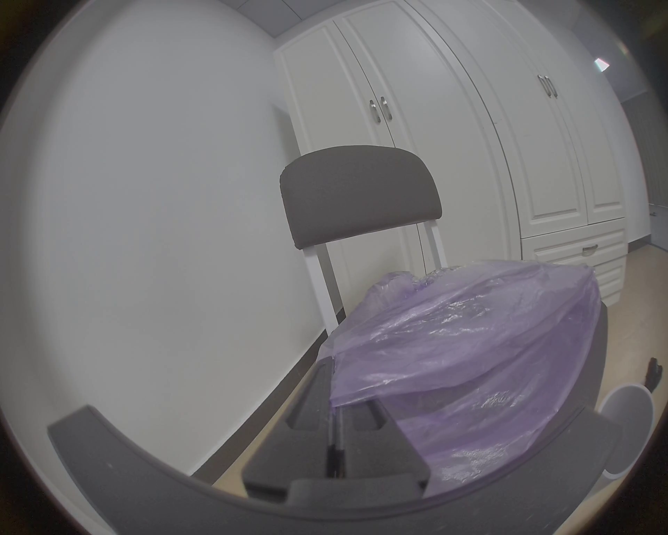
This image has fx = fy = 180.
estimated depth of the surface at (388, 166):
37.2 cm
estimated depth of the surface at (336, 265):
81.7 cm
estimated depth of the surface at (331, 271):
85.5 cm
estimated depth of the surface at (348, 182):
34.3 cm
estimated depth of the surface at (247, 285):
65.6 cm
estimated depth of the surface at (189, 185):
47.8 cm
